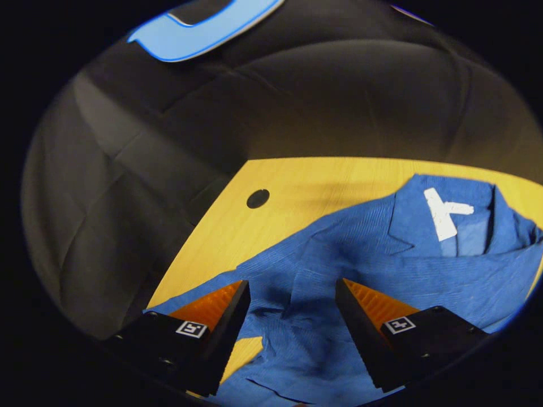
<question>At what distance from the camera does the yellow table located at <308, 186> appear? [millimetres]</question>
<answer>Approximately 329 millimetres</answer>
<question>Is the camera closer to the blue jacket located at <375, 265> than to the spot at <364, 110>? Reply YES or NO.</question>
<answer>YES</answer>
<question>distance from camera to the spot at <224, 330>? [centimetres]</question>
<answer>Approximately 7.1 centimetres</answer>
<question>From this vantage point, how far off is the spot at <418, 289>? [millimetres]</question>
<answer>Approximately 128 millimetres</answer>
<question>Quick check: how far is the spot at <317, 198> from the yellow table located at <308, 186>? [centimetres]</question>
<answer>Approximately 4.0 centimetres</answer>
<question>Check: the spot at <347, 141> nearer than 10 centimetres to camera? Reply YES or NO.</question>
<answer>NO</answer>
